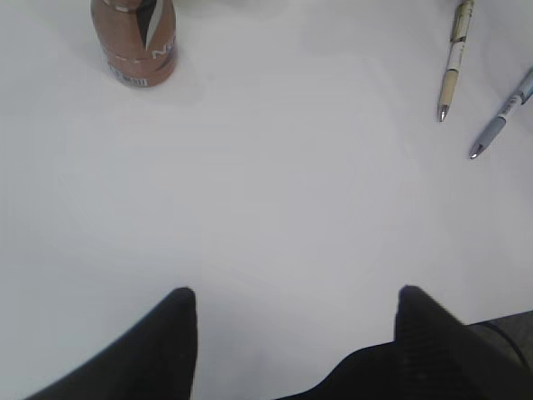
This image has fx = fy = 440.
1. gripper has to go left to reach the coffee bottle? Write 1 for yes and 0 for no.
1
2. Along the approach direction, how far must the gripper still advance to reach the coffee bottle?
22.2 cm
